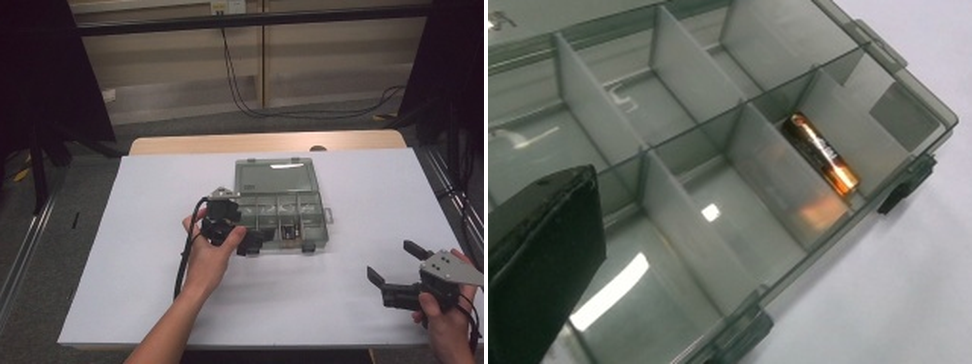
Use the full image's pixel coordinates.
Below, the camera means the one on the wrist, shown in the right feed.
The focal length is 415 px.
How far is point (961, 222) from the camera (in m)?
0.232
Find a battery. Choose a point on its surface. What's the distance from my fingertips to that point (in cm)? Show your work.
Where the fingertips would meet: pixel (798, 177), depth ~ 11.4 cm
Battery: pixel (822, 155), depth ~ 20.7 cm
Forward = object depth - fingertip depth = 20.7 - 11.4 = 9.3 cm
Right of the fingertips ~ 2.0 cm
Down from the fingertips ~ -0.5 cm
Straight-line distance = sqrt(forward**2 + right**2 + down**2) = sqrt(9.3**2 + 2.0**2 + (-0.5)**2) = 9.5 cm
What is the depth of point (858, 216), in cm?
16.3
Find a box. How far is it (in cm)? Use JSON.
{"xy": [674, 151], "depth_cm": 16.0}
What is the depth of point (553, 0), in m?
0.226
